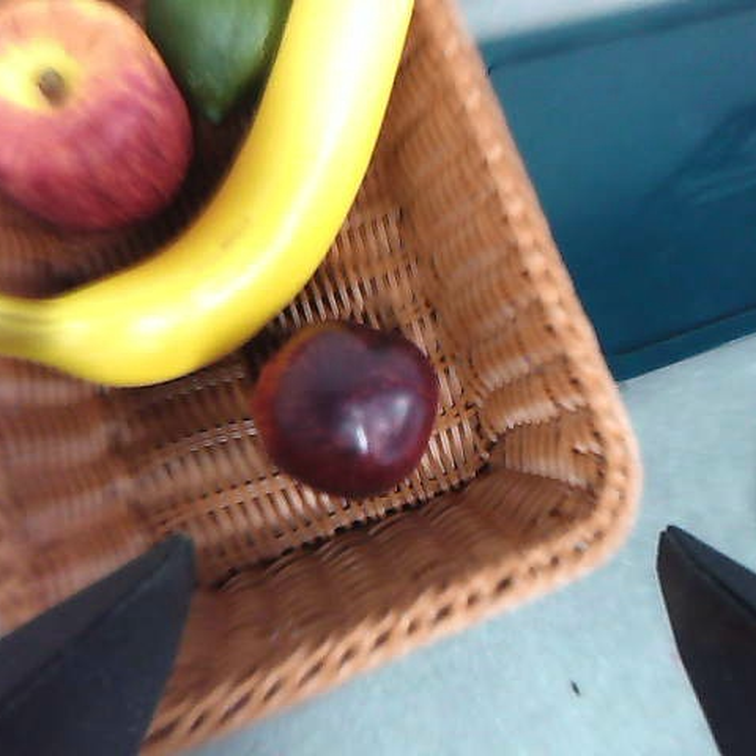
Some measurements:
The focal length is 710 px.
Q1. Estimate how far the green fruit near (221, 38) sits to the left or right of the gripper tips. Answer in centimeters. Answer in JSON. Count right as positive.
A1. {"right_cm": -7.1}

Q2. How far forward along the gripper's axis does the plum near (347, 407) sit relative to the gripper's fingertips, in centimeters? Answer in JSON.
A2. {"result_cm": 9.1}

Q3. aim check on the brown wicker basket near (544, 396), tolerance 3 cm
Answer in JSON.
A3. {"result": false}

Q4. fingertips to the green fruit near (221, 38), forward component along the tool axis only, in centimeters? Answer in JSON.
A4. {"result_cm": 16.1}

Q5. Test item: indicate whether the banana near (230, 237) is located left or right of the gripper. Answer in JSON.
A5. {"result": "left"}

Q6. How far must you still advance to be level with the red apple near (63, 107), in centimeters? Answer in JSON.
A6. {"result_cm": 12.0}

